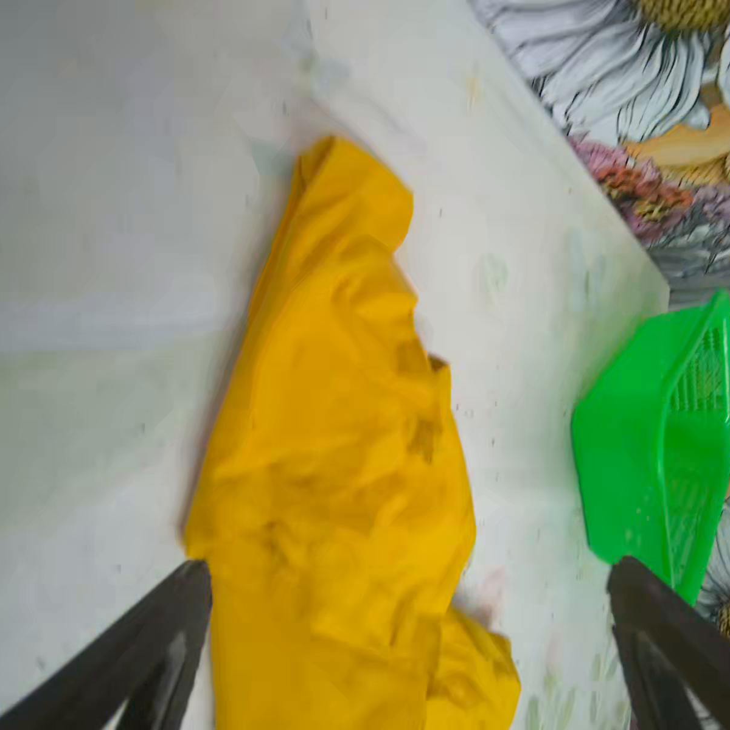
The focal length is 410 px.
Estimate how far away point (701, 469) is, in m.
0.608
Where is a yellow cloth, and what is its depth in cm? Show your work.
Pixel: (331, 530)
Edges: (202, 471), (455, 427)
Size in the image = sqrt((455 - 202)**2 + (471 - 427)**2) = 257 px
Real size ~ 14.0 cm
Distance from the camera = focal length * real size / size in the image = 410 * 14.0 / 257 = 22.3 cm
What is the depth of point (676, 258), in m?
0.682
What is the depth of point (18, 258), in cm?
14.2
